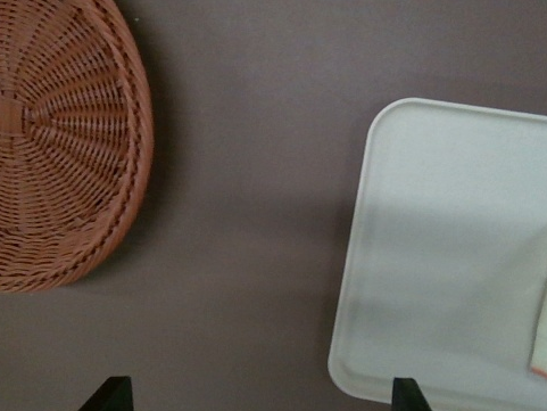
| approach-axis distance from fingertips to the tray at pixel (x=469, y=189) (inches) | 8.0 |
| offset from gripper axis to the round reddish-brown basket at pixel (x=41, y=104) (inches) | left 8.1 / up 5.2 |
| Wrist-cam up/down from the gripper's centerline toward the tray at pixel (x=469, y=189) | up |
